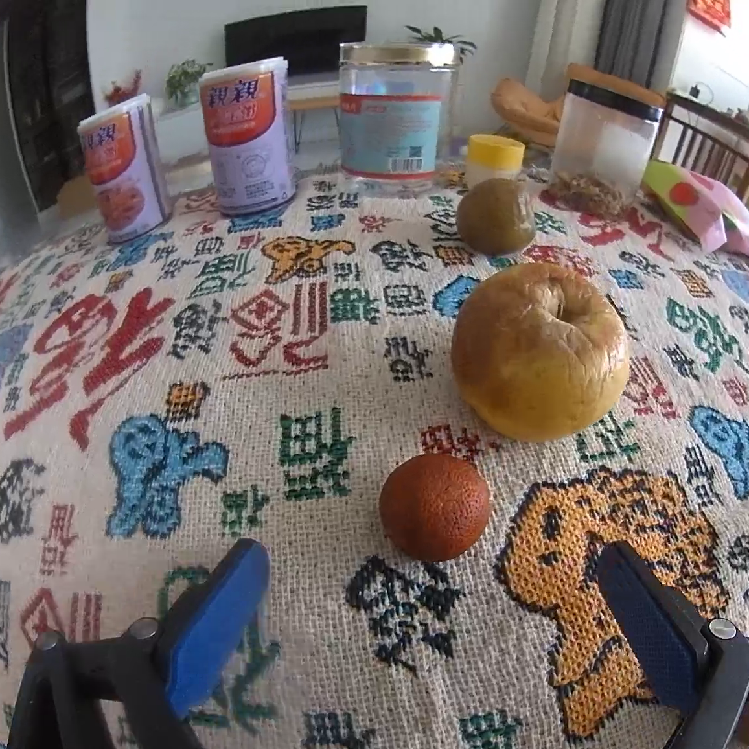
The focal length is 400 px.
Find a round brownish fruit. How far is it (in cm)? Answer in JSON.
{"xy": [435, 501], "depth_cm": 10.6}
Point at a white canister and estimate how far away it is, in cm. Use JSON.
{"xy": [251, 106], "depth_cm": 18.0}
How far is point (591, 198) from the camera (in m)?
0.284
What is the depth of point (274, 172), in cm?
23.1
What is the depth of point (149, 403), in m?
0.146
